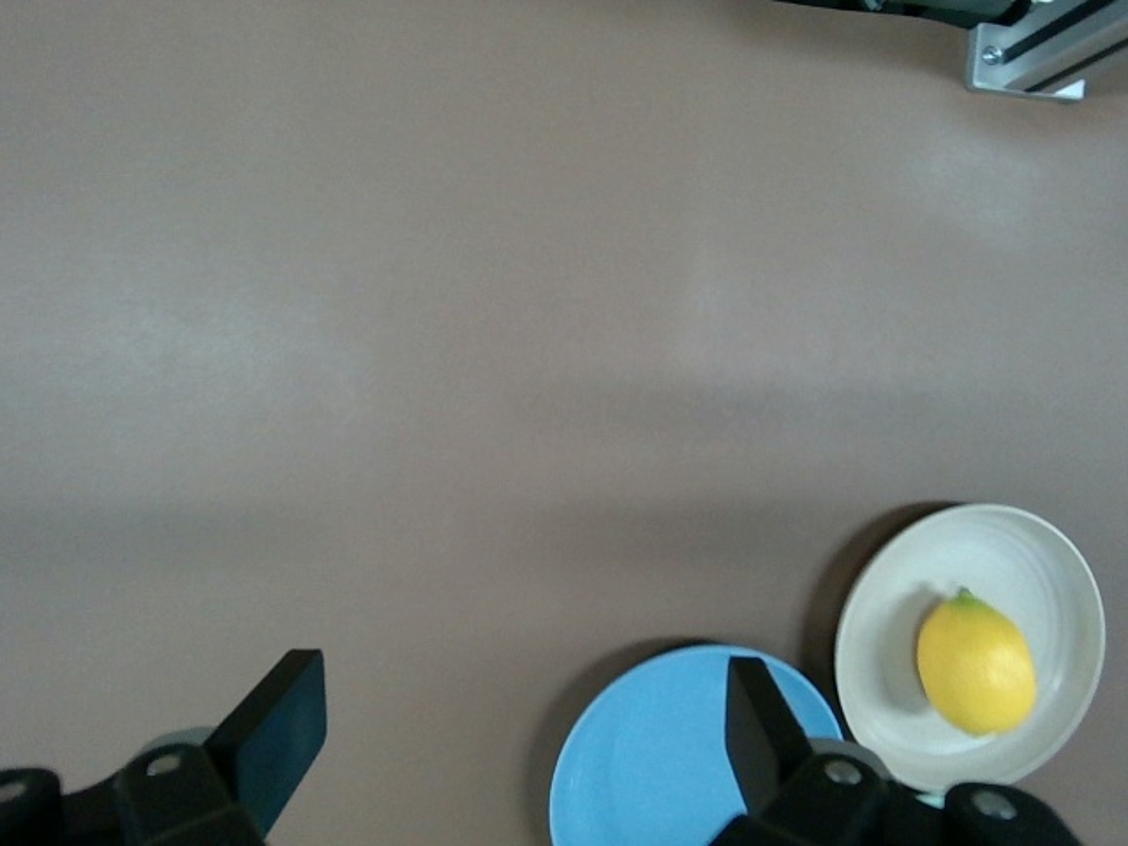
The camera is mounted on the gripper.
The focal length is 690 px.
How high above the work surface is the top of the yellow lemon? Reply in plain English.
Its top is 6.3 cm up.
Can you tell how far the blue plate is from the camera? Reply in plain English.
43.8 cm, roughly.
